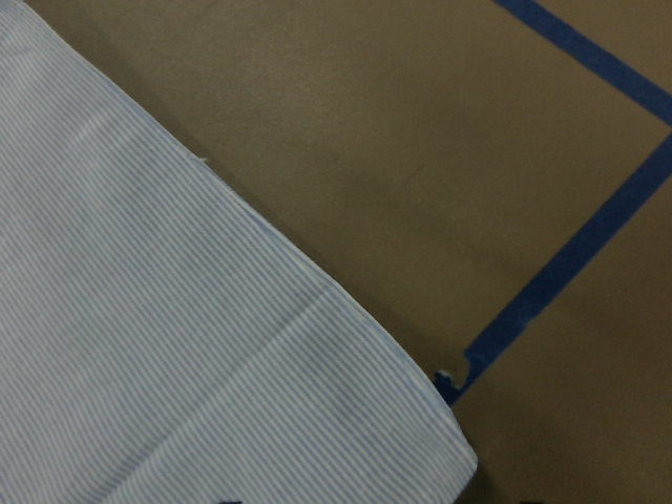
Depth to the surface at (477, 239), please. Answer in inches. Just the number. 7
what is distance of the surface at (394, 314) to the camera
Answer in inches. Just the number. 7
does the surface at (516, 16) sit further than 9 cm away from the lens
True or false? true
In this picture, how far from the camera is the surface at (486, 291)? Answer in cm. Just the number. 18
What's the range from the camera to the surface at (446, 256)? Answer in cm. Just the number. 18
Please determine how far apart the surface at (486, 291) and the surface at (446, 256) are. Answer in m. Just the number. 0.02
